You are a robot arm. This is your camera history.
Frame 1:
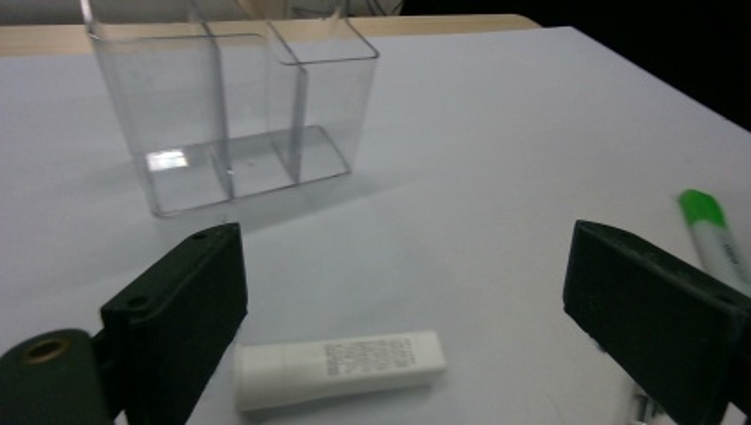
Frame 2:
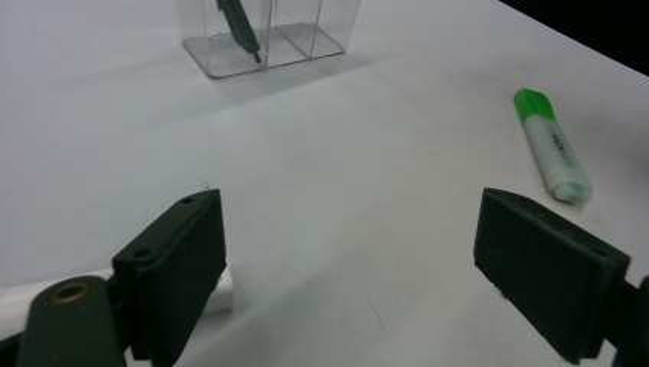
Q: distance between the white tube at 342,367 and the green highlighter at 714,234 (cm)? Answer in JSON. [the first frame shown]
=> {"answer_cm": 29.7}
